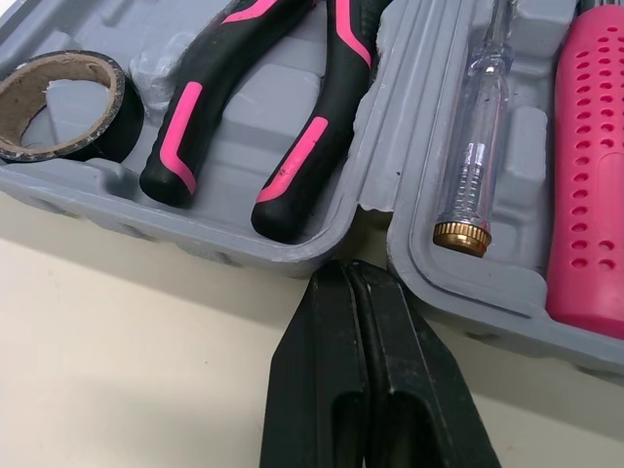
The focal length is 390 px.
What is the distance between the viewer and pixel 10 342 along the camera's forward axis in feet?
0.326

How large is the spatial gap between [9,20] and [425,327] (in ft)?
0.479

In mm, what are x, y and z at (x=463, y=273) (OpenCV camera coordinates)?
(30, 8, 80)

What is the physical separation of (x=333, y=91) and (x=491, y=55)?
52 mm

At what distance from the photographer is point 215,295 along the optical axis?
0.102m

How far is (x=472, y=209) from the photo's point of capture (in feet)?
0.299

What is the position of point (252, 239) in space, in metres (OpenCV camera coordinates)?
(-0.014, 0.001, 0.085)

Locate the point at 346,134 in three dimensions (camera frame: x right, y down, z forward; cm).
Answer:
(0.8, -2.6, 10.1)

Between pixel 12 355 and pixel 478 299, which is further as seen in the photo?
pixel 12 355

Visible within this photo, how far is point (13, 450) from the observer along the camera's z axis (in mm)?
89

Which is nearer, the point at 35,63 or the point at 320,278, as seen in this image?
the point at 320,278

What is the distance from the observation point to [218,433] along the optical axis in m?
0.089

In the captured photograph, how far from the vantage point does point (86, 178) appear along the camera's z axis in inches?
3.72

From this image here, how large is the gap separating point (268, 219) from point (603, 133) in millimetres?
85

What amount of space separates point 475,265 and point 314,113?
5.6cm

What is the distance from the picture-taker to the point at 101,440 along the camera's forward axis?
0.089m

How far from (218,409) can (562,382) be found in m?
0.082

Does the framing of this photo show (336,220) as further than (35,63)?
No

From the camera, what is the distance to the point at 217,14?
0.124 metres

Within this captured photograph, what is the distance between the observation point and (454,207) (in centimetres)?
9.3

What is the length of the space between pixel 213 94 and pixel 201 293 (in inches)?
2.20
